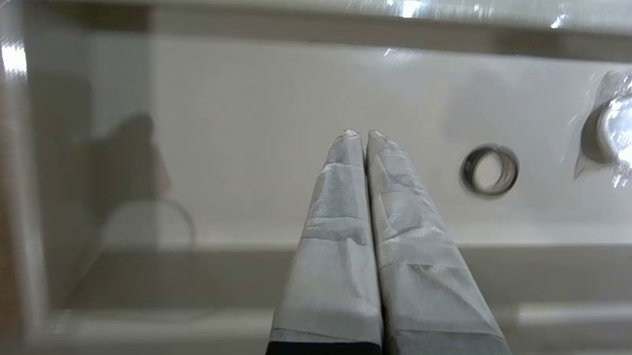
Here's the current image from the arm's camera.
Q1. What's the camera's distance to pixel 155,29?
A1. 50.6 centimetres

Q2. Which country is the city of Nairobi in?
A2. Nairobi is in Kenya.

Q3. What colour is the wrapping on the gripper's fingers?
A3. The wrapping on the gripper's fingers is a pale grey-white.

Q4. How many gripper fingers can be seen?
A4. Two gripper fingers can be seen.

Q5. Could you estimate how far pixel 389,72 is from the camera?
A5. 54.3 centimetres

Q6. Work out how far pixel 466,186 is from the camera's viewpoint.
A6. 58.7 centimetres

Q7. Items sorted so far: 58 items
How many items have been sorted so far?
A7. 58 items

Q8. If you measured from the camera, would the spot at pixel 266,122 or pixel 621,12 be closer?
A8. pixel 621,12

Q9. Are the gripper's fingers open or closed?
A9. Closed, with tips together

